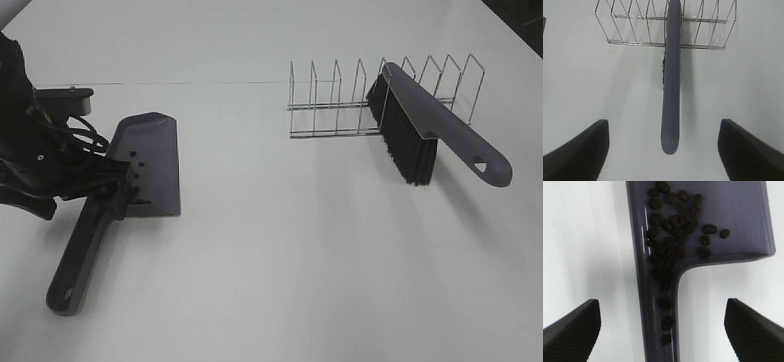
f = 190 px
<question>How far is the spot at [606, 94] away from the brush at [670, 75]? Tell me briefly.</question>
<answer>Around 20.7 cm, point to point.</answer>
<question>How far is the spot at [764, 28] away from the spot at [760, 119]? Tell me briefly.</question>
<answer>Around 23.3 cm, point to point.</answer>
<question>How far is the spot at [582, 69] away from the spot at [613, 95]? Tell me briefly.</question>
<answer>Around 10.7 cm, point to point.</answer>
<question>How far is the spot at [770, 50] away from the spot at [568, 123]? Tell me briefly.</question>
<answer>Around 50.5 cm, point to point.</answer>
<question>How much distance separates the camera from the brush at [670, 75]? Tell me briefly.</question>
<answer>Around 30.3 cm.</answer>
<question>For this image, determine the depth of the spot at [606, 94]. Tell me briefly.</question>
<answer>I'd estimate 44.6 cm.</answer>
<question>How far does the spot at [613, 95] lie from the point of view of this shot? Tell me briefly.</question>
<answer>44.4 cm, roughly.</answer>
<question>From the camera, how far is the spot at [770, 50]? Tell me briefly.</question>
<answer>Estimated at 46.2 cm.</answer>
